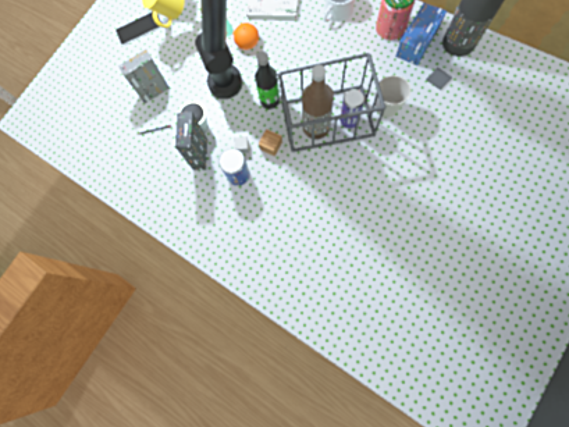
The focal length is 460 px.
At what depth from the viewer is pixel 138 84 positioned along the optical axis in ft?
3.958

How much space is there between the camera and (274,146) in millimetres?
1206

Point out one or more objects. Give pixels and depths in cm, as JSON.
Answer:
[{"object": "bottle", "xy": [317, 103], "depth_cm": 105.7}, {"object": "cup", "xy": [394, 93], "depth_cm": 124.1}]

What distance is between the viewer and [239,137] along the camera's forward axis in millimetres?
1229

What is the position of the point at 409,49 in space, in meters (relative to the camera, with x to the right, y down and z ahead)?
(0.329, -0.441, 1.234)

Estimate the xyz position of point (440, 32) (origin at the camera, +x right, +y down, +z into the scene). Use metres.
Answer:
(0.432, -0.512, 1.306)

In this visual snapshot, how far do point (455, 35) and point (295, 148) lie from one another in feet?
1.644

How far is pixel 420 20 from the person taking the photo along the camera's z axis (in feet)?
4.042

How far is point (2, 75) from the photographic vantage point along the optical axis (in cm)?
228.7

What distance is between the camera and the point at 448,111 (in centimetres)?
125.5

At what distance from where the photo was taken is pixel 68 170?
4.171 feet

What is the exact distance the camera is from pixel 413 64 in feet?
4.225
